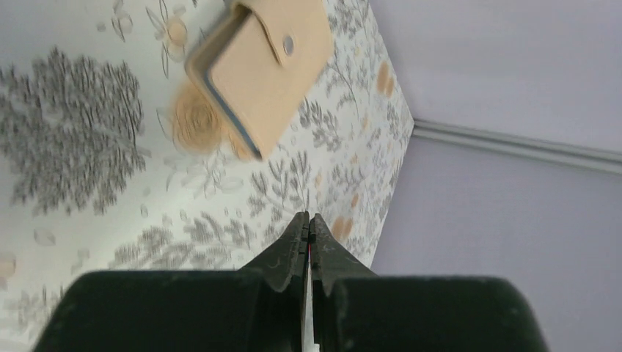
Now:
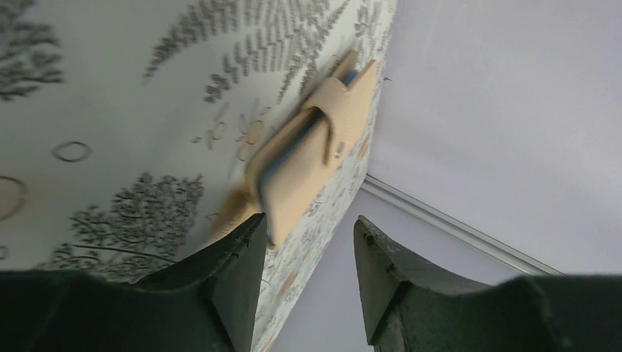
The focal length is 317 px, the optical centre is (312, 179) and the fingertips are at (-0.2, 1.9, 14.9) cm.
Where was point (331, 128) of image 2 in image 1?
[260, 18]
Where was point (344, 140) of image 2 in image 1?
[289, 34]
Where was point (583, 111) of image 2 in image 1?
out of view
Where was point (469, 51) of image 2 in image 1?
out of view
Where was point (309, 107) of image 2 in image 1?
[235, 7]
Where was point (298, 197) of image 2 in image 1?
[269, 105]
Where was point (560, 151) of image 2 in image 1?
out of view
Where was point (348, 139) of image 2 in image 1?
[295, 34]
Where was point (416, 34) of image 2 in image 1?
out of view
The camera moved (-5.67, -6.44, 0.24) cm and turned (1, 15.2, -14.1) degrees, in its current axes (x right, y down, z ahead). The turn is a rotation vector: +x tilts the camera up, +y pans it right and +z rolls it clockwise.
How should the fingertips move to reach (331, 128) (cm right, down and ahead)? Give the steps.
In image 1: (260, 18)
Lens distortion: small
Corrected for the turn = (260, 18) rotated by (-1, -15.2, 14.1) degrees = (214, -4)
Parallax in y = -4 - 128 = -132 px
Pixels from centre = -4 - 179 = -183 px
Depth = (focal length × move down - pixels from centre × move ahead) / parallax = (317 × (-6.44) - (-183) × 0.24) / (-132) = (-2041.48 - (-43.92)) / (-132) = -1997.56 / (-132) = 15.1 cm
Right of the camera = (x - centre x) × depth / focal length = (331 - 312) × 15.1 / 317 = 0.9 cm
Down from the camera = (y - centre y) × depth / focal length = (128 - 179) × 15.1 / 317 = -2.4 cm
From the fingertips = (right, down, depth) - fingertips = (0.9, -2.4, 15.1) - (-0.2, 1.9, 14.9) = (1.1, -4.3, 0.2) cm
Between the fingers? no
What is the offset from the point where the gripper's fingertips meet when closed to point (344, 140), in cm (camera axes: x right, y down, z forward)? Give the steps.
In image 1: (289, 34)
Lens distortion: small
Corrected for the turn = (289, 34) rotated by (-1, -15.2, 14.1) degrees = (240, 23)
Parallax in y = 23 - 140 = -117 px
Pixels from centre = 23 - 179 = -156 px
Depth = (focal length × move down - pixels from centre × move ahead) / parallax = (317 × (-6.44) - (-156) × 0.24) / (-117) = (-2041.48 - (-37.44)) / (-117) = -2004.04 / (-117) = 17.1 cm
Right of the camera = (x - centre x) × depth / focal length = (344 - 312) × 17.1 / 317 = 1.7 cm
Down from the camera = (y - centre y) × depth / focal length = (140 - 179) × 17.1 / 317 = -2.1 cm
From the fingertips = (right, down, depth) - fingertips = (1.7, -2.1, 17.1) - (-0.2, 1.9, 14.9) = (1.9, -4.0, 2.2) cm
Between the fingers? no
